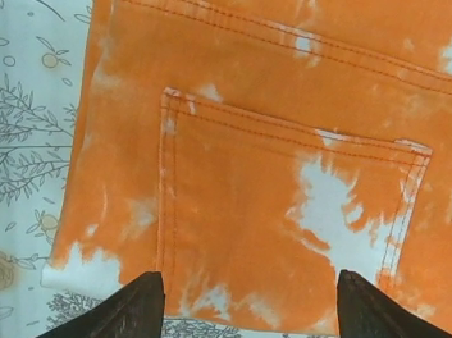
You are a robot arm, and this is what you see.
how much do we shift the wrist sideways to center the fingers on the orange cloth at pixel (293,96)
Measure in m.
right by 0.021 m
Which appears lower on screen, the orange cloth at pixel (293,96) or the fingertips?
the fingertips
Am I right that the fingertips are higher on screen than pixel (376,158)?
no
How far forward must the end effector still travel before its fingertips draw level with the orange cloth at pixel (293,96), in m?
~0.135 m
